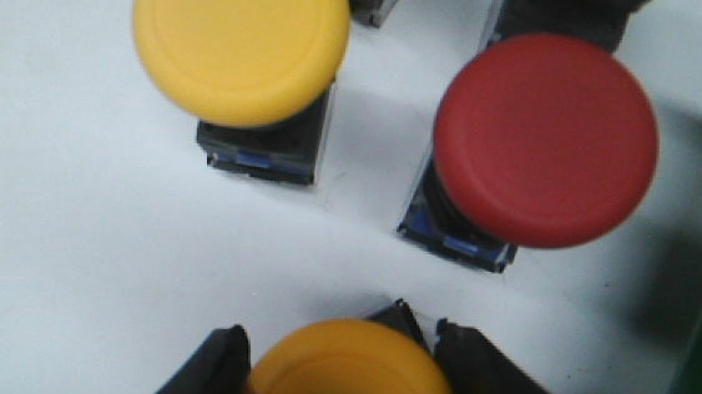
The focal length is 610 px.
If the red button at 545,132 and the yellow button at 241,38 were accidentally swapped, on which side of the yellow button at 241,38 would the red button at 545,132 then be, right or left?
left
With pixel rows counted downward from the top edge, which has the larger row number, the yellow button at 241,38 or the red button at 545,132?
the red button
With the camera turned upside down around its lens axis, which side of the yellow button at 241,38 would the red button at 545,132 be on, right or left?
left
